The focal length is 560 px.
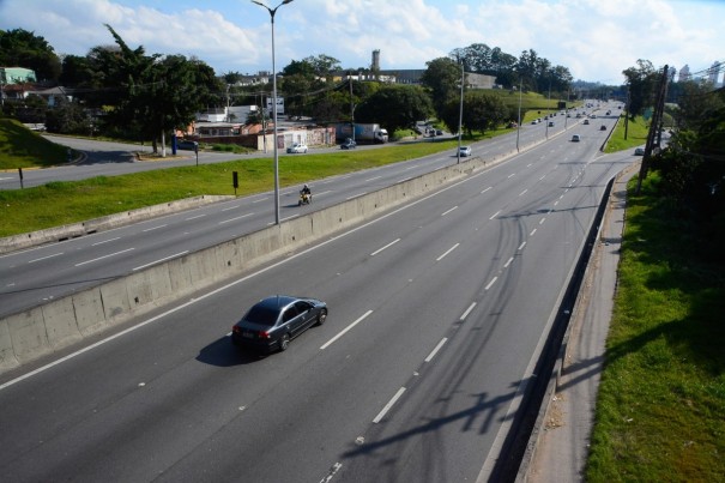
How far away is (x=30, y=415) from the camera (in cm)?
1155

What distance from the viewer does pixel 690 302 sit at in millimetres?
19969

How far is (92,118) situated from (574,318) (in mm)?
75965

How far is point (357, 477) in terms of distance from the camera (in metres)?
9.88

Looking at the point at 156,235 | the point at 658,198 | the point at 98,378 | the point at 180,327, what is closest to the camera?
the point at 98,378

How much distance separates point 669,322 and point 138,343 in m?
15.9

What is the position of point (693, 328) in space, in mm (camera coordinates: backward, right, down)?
(-17516, 10327, 2731)

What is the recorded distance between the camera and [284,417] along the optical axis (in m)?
11.7

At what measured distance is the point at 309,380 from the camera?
1341 cm

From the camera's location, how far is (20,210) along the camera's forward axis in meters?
34.1

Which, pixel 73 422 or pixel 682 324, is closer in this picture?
pixel 73 422

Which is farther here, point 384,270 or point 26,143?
point 26,143

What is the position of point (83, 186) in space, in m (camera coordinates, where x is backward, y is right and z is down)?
(-40.03, -19.92, -3.93)

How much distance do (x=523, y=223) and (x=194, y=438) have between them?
2521cm

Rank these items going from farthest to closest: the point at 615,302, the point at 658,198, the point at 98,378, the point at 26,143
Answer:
the point at 26,143 > the point at 658,198 > the point at 615,302 > the point at 98,378

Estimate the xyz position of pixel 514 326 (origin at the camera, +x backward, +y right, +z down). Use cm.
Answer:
(-1697, 460, 257)

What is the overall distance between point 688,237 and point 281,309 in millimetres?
24372

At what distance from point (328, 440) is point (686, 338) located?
11.8 m

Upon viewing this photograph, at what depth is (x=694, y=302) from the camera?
20000 mm

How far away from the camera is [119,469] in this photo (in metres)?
9.89

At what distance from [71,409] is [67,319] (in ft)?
12.0

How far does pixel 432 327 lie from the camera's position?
16703mm
